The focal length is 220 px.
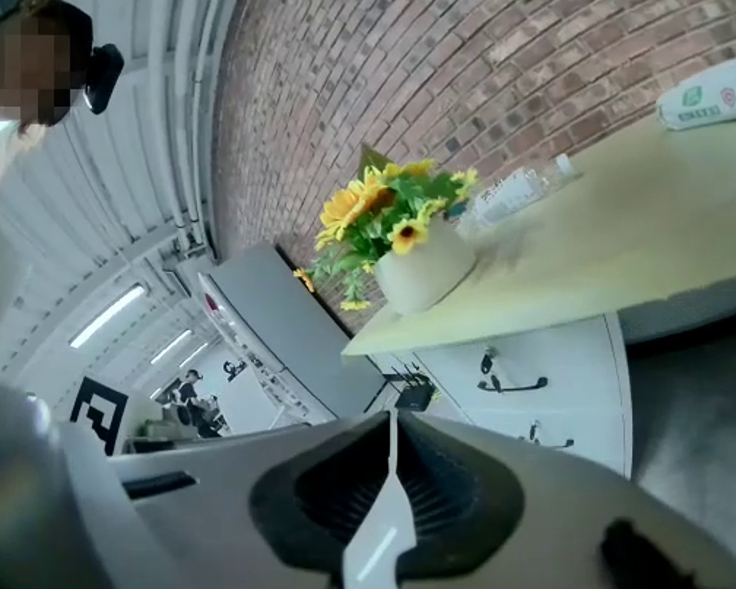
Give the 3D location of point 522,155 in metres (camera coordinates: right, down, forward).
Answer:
(0.424, -0.404, 0.484)

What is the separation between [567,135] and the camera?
0.37 metres

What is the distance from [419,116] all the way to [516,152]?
326 mm

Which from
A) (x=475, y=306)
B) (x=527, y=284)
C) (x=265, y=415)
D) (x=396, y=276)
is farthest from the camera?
(x=265, y=415)

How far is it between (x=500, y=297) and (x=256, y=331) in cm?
153.8

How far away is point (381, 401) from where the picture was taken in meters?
1.57

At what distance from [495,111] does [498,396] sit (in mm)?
721

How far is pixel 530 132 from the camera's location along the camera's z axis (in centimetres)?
43.3

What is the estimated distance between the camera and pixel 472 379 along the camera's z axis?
1.094 ft

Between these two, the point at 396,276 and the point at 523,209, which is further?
the point at 523,209

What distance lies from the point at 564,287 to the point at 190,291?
4.99 m

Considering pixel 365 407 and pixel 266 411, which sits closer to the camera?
pixel 266 411

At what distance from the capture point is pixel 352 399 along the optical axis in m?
1.58

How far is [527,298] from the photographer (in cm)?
13.0

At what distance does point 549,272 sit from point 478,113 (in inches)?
25.70

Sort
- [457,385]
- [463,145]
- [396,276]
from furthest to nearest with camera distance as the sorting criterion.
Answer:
[463,145] > [457,385] > [396,276]

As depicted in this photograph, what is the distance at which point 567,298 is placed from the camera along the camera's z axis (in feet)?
0.34

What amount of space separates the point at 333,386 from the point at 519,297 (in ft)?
5.27

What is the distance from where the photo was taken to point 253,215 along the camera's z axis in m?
1.72

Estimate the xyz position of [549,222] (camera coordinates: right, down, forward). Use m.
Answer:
(0.195, -0.082, 0.190)

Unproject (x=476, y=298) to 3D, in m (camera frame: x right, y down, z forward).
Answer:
(0.097, 0.003, 0.182)

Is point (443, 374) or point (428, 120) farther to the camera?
point (428, 120)

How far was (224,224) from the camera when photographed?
2.33 m
